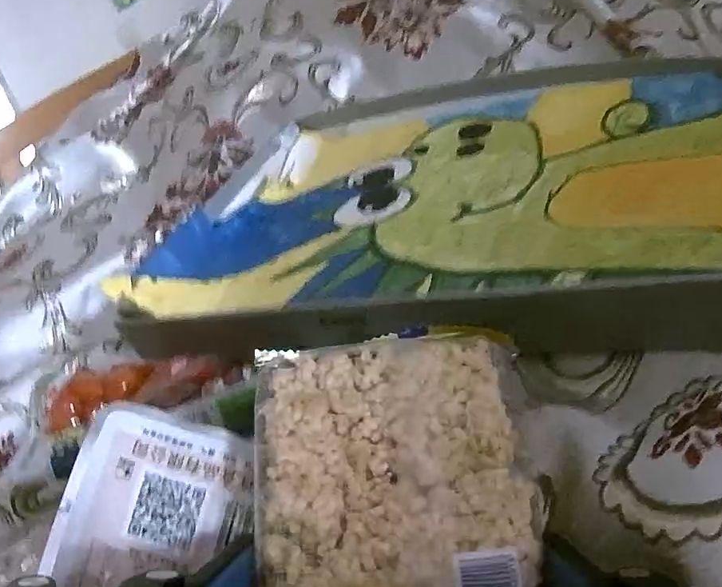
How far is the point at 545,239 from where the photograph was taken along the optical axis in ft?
0.932

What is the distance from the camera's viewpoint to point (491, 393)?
0.140 metres

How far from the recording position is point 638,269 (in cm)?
23.9

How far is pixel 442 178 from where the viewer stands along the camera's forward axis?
1.249 ft

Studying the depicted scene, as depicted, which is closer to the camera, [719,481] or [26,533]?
[719,481]

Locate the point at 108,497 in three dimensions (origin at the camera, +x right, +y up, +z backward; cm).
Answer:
(-7.3, -5.5, -15.0)

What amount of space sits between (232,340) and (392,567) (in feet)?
0.622

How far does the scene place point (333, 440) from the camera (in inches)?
5.43

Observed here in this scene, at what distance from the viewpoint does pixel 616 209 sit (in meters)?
0.282

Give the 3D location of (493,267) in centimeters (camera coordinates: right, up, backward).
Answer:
(6.3, 1.3, -28.0)

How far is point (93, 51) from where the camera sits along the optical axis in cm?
123.8

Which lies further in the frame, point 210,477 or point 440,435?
point 210,477

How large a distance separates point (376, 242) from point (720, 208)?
0.191 metres

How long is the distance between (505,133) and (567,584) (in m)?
0.347

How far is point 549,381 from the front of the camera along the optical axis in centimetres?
21.9

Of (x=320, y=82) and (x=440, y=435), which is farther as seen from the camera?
(x=320, y=82)

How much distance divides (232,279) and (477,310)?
0.208 meters
